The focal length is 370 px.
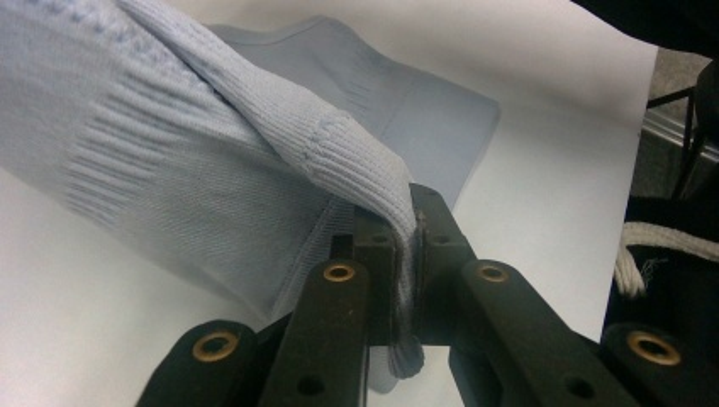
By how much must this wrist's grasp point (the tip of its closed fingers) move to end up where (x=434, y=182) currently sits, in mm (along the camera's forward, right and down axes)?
(102, 34, -20)

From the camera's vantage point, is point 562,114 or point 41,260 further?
point 562,114

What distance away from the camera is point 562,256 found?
204 millimetres

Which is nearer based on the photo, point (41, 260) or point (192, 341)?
point (192, 341)

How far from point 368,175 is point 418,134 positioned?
0.142 m

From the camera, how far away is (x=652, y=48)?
288 mm

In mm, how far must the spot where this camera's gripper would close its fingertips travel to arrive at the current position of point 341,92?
143

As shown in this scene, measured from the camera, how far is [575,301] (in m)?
0.193

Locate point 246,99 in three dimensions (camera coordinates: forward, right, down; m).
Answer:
(0.095, -0.029, -0.027)

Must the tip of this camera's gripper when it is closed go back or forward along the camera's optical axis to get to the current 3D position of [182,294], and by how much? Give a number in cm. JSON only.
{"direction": "forward", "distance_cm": 6.8}

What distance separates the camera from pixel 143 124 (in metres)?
0.098

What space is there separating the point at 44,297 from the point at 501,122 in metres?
0.274

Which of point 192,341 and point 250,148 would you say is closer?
point 192,341

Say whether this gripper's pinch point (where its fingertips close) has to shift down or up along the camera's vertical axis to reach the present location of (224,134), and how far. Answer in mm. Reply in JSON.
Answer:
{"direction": "up", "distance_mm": 26}

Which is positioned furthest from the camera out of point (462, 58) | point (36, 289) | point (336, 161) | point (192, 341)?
point (462, 58)

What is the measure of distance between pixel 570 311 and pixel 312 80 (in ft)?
0.649

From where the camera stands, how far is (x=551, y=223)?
0.699 feet

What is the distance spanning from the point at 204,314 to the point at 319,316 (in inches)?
5.50

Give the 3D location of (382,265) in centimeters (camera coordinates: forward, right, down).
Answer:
(8.1, 0.5, 1.4)

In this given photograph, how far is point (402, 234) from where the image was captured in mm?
91

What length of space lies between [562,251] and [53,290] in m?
0.265

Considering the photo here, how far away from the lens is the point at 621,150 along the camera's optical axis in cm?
24.0

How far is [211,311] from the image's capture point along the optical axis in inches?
7.07

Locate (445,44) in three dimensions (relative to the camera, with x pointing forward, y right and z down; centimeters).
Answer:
(27.3, 6.4, -11.8)

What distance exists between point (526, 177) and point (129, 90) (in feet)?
0.686

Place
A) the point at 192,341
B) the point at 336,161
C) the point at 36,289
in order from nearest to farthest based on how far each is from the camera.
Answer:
the point at 192,341 < the point at 336,161 < the point at 36,289

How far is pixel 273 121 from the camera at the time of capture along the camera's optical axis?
0.307 feet
